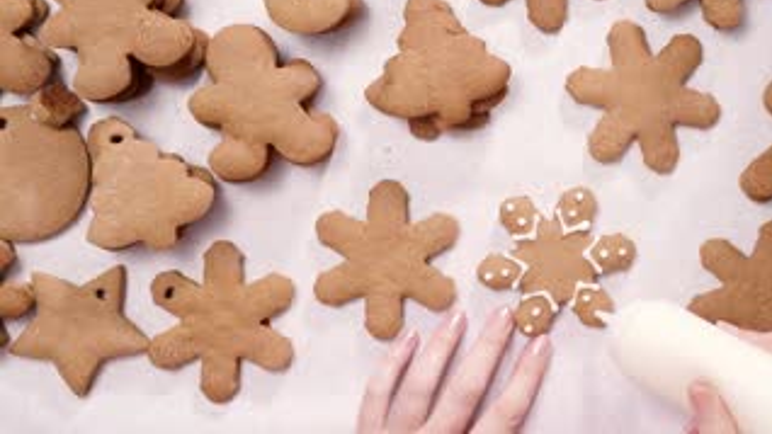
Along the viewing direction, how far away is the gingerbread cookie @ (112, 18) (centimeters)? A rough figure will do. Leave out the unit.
95

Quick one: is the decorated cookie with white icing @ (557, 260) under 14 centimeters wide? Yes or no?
yes

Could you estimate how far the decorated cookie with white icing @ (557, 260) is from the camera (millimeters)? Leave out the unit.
943

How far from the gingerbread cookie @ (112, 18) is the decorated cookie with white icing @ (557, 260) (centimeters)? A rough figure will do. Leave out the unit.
27

